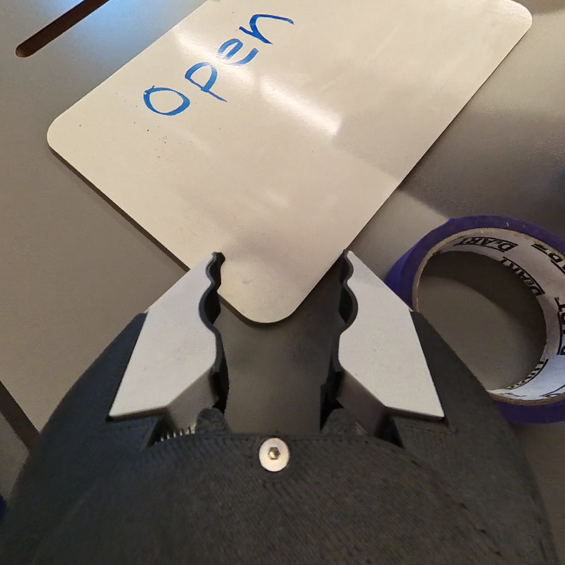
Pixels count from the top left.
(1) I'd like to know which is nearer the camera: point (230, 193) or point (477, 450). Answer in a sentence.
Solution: For point (230, 193) versus point (477, 450), closer to the camera is point (477, 450).
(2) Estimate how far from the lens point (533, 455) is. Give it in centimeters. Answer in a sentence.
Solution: Seen from the camera, point (533, 455) lies at a depth of 12.3 centimetres.
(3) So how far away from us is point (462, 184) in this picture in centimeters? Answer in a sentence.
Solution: Point (462, 184) appears at a camera distance of 16.3 centimetres.
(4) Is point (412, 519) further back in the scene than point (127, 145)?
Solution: no
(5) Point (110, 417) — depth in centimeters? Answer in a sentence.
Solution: Measured from the camera, point (110, 417) is 6.1 centimetres away.
